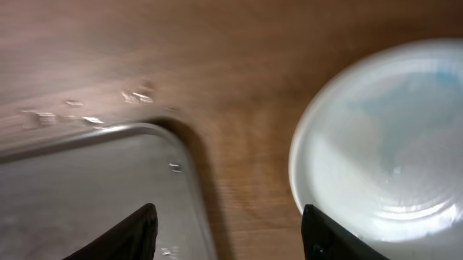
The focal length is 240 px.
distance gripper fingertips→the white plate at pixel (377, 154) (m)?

0.171 m

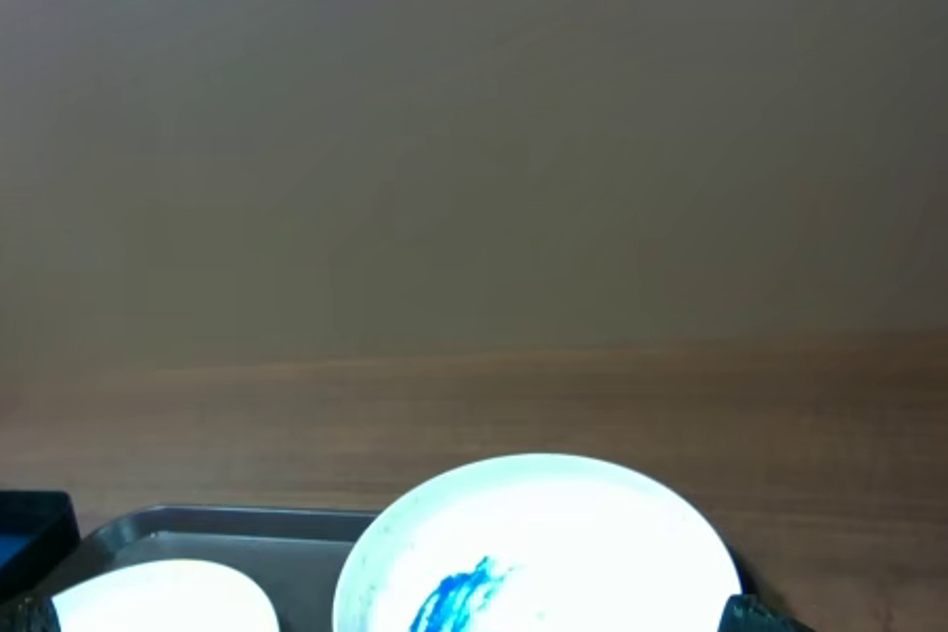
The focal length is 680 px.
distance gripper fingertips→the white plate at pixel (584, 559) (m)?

0.282 m

